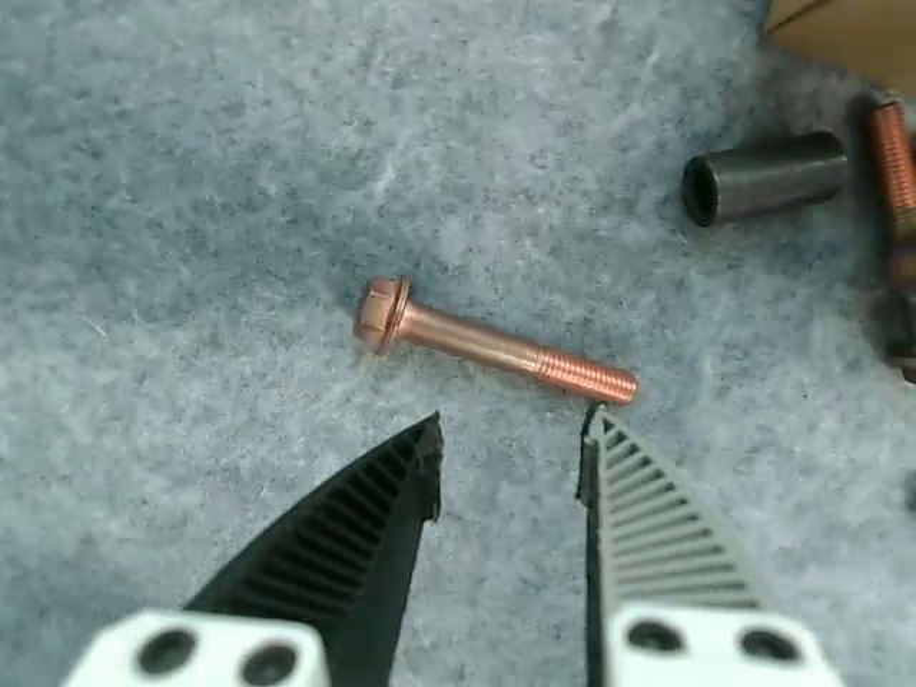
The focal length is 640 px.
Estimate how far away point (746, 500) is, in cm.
18.4
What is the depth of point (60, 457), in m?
0.162
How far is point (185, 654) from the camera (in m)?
0.074
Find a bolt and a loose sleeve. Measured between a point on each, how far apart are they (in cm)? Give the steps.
Bolt: at (487, 338), depth ≈ 16.3 cm
Loose sleeve: at (767, 175), depth ≈ 15.9 cm
Difference in the image plane ≈ 7.9 cm
Depth difference = 16.3 − 15.9 = 0.4 cm
Straight-line distance = √(difference in the image plane² + depth difference²) = √(7.9² + 0.4²) = 7.9 cm
